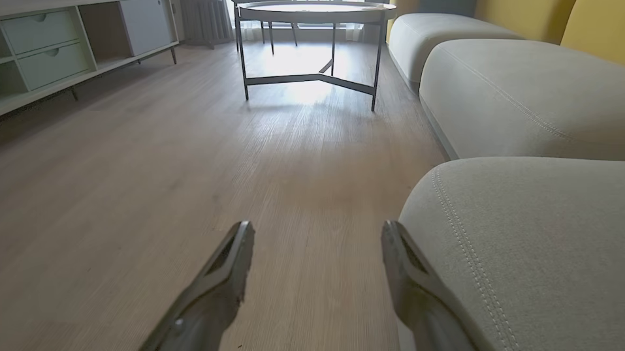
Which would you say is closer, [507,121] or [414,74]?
[507,121]

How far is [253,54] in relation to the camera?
2.77 meters

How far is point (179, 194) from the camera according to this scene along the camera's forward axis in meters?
1.02

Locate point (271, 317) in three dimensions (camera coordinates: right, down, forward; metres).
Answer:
(-0.080, 0.278, 0.626)

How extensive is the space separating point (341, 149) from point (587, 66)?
0.78 metres

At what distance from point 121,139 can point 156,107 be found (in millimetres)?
381

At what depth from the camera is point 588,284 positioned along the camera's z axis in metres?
0.25

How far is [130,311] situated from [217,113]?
1.14 meters

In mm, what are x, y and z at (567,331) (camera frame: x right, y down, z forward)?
(187, 115, 229)

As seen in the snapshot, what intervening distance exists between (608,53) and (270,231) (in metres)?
1.35

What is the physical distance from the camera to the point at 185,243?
818 millimetres

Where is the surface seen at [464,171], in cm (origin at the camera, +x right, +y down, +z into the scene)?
(20.8, -0.5, 43.8)

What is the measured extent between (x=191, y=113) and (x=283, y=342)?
1.34 m

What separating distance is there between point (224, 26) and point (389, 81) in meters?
2.06

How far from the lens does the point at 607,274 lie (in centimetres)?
25.7

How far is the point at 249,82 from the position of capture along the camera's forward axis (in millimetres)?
1767

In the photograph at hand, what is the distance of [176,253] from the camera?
0.79 metres

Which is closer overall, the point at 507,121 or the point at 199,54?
the point at 507,121

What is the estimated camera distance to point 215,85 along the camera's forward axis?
202.3 cm

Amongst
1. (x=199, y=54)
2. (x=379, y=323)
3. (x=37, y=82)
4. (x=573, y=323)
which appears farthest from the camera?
(x=199, y=54)

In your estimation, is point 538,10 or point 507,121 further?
point 538,10

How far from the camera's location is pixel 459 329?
66mm

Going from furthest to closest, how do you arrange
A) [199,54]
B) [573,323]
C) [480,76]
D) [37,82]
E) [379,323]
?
[199,54], [37,82], [480,76], [379,323], [573,323]
